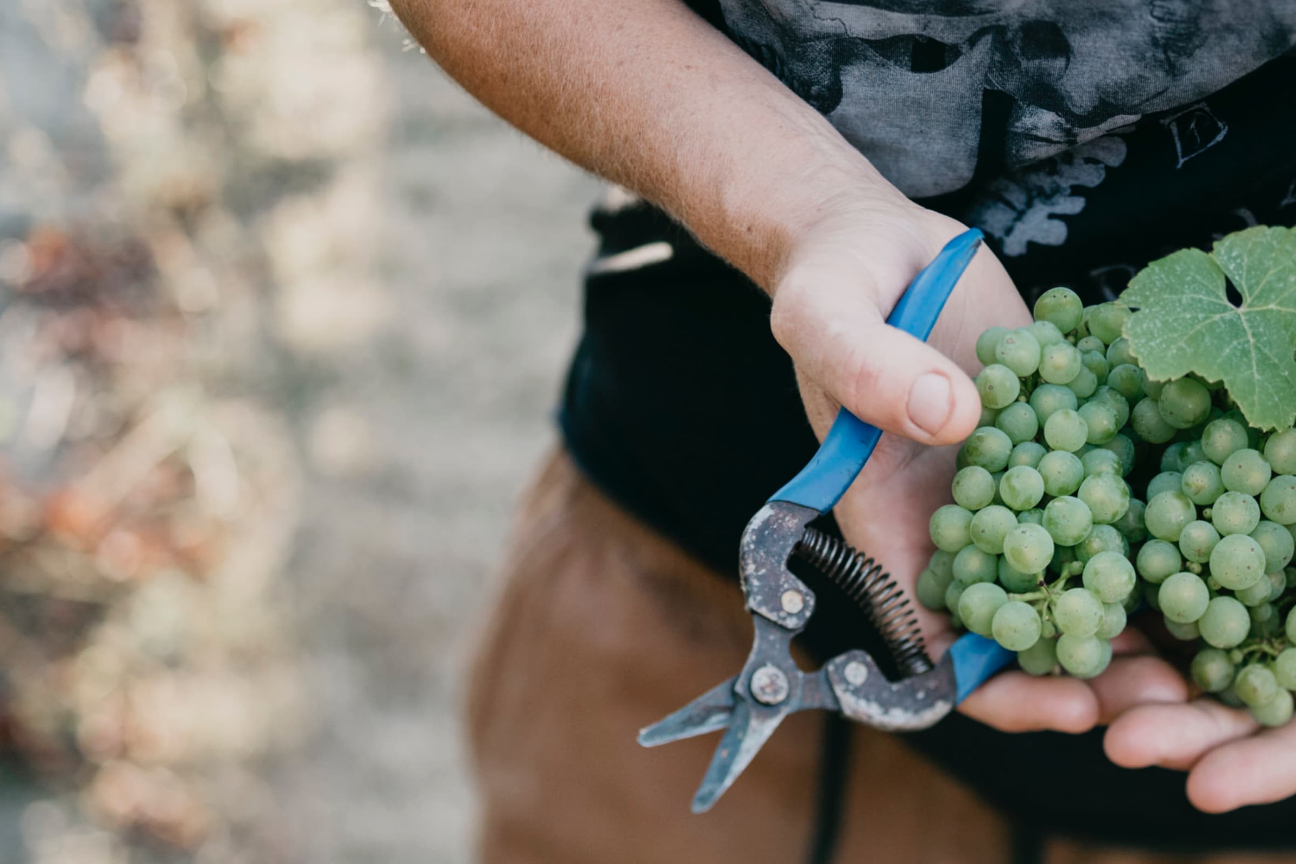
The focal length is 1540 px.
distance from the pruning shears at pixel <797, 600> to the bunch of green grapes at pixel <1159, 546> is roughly 0.109 m
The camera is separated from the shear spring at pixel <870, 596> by 0.474 m.
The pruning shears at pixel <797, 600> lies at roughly 0.469 m from the camera.
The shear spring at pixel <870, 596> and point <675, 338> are 0.138 m apart.
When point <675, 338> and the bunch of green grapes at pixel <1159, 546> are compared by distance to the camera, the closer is the bunch of green grapes at pixel <1159, 546>.
